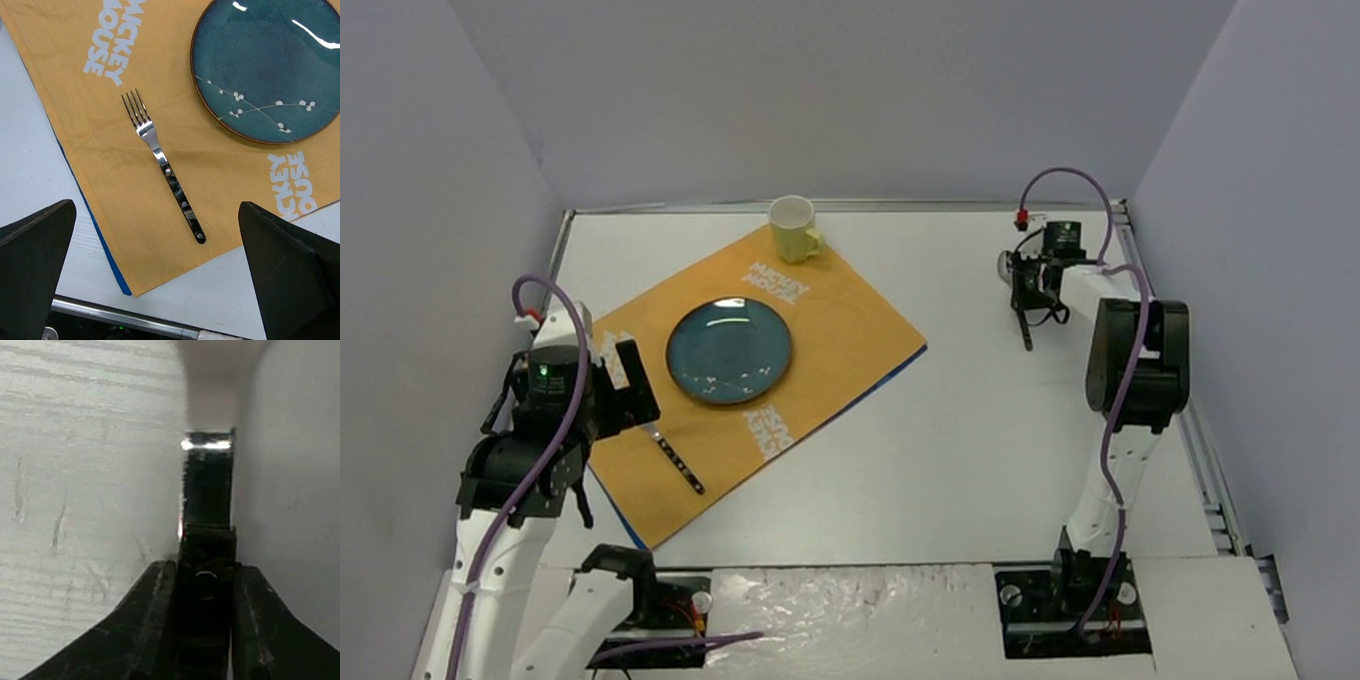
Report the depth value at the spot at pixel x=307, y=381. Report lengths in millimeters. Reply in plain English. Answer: In this image, the depth of the spot at pixel x=307, y=381 is roughly 141 mm.
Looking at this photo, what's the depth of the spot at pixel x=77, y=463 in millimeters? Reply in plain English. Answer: The distance between the lens and the spot at pixel x=77, y=463 is 148 mm.
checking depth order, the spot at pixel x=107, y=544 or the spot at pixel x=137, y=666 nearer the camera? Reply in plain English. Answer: In the depth comparison of the spot at pixel x=107, y=544 and the spot at pixel x=137, y=666, the closer one is the spot at pixel x=137, y=666.
